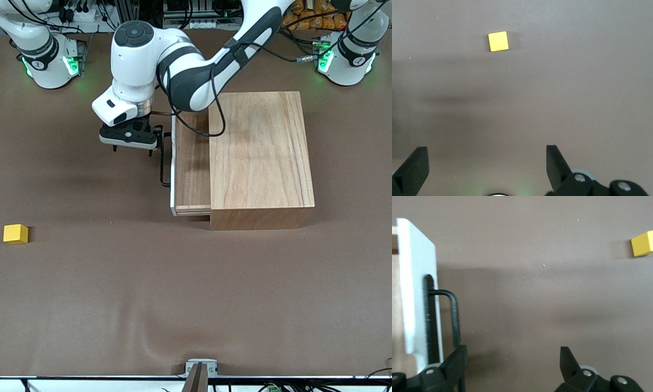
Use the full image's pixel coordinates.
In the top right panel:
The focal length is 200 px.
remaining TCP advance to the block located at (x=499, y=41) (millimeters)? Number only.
413
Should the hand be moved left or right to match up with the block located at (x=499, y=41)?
right
